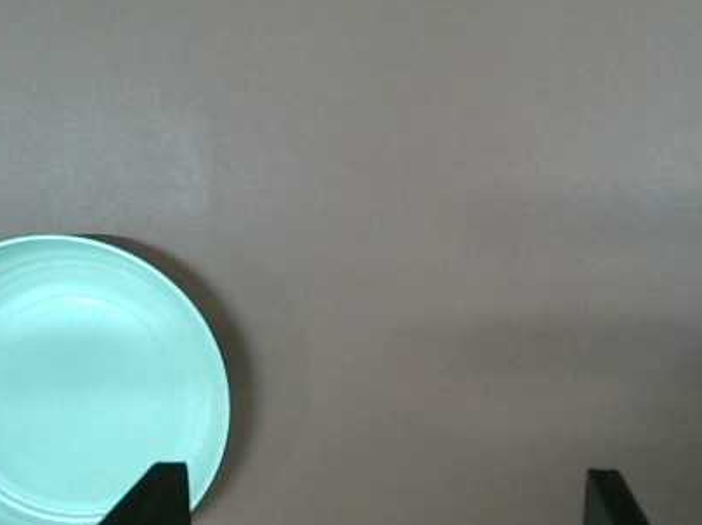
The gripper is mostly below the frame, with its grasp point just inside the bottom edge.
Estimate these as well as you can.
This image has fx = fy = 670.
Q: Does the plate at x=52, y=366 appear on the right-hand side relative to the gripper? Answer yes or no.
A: No.
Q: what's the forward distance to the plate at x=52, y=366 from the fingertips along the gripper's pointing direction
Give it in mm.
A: 239 millimeters.
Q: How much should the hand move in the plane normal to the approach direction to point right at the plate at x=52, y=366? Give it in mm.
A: 220 millimeters left, then 29 millimeters down.
